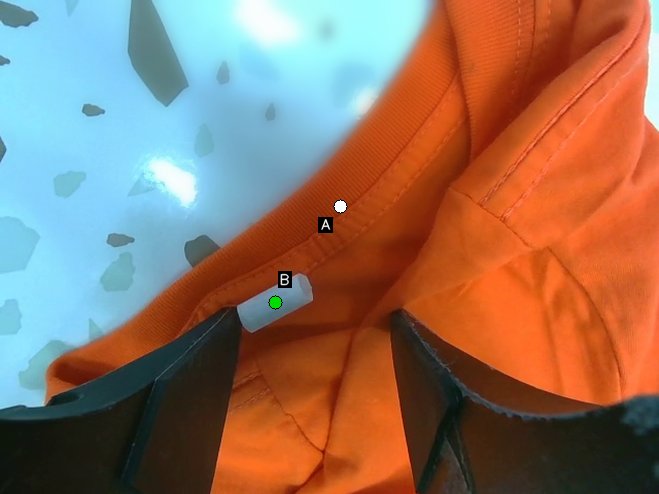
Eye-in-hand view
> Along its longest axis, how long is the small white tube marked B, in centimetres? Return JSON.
{"answer_cm": 2.7}
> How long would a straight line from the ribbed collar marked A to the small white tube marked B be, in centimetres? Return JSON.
{"answer_cm": 4.0}
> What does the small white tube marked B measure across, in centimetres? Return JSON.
{"answer_cm": 1.1}
